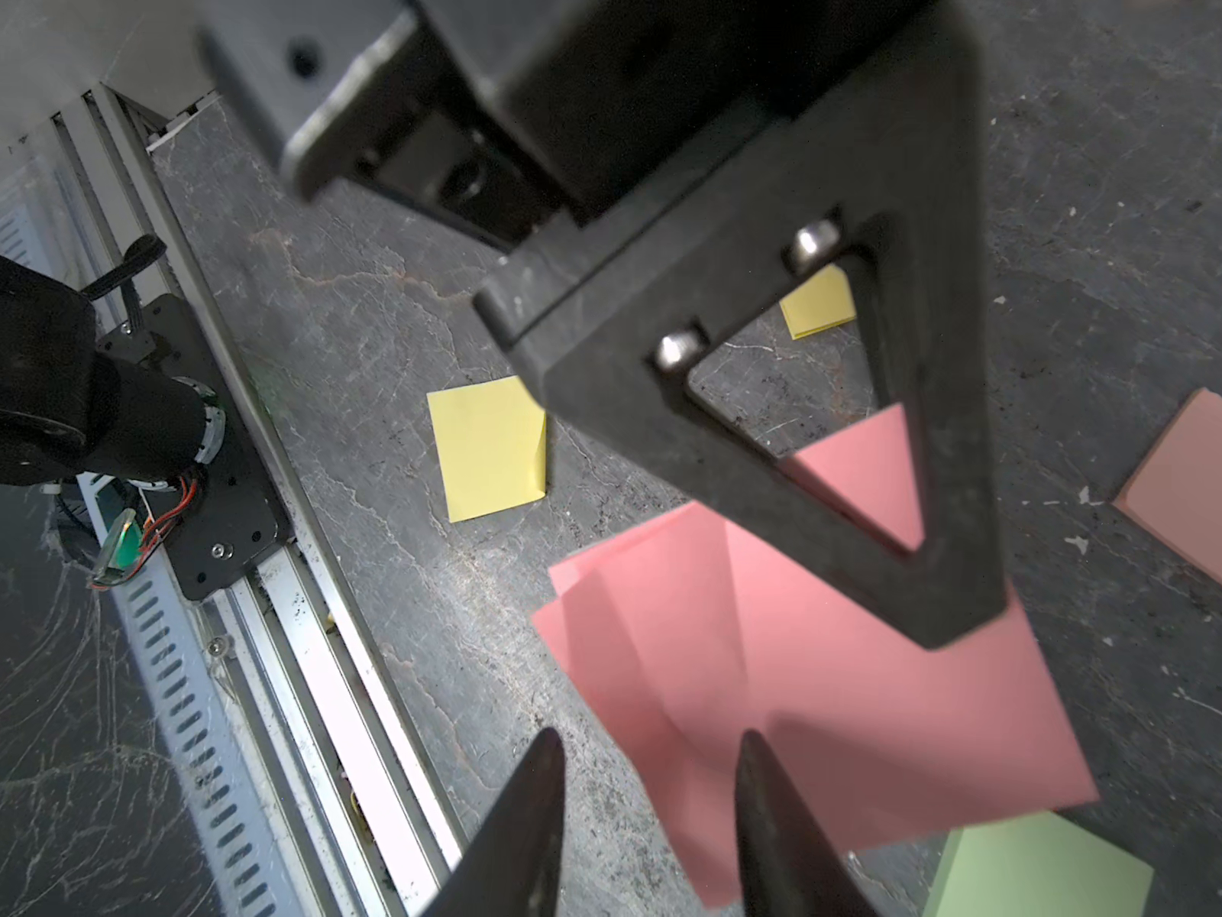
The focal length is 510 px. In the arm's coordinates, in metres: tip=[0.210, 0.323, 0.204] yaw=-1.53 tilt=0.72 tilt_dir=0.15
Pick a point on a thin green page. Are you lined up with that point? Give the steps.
Thin green page: pixel (1021, 867)
Going straight down, the gripper lands at: (660, 749)
Error right in the image ≈ 0.153 m
Error up in the image ≈ -0.085 m
Image right, in the arm's axes = (cos(yaw), sin(yaw)) = (cos(-1.53), sin(-1.53)) = (0.041, -0.999)
Image up, in the arm's axes = (-sin(yaw), cos(yaw)) = (0.999, 0.041)
Move = error right × image right + error up × image up = 0.153 × (0.041, -0.999) + (-0.085) × (0.999, 0.041) = (-0.079, -0.156) m
New position = tip + move = (0.210, 0.323) + (-0.079, -0.156) = (0.131, 0.167) m
Distance to move = √((-0.079)² + (-0.156)²) = 0.175 m
Lined up (within 0.02 m)? 0.175 ≥ 0.02, so no
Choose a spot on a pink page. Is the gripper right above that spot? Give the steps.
Pink page: pixel (700, 641)
Going straight down, the gripper lands at: (660, 749)
Error right in the image ≈ 0.008 m
Error up in the image ≈ 0.019 m
Image right, in the arm's axes = (cos(yaw), sin(yaw)) = (cos(-1.53), sin(-1.53)) = (0.041, -0.999)
Image up, in the arm's axes = (-sin(yaw), cos(yaw)) = (0.999, 0.041)
Move = error right × image right + error up × image up = 0.008 × (0.041, -0.999) + 0.019 × (0.999, 0.041) = (0.019, -0.007) m
New position = tip + move = (0.210, 0.323) + (0.019, -0.007) = (0.229, 0.316) m
Distance to move = √(0.019² + (-0.007)²) = 0.02025 m
Lined up (within 0.02 m)? 0.02025 ≥ 0.02, so no
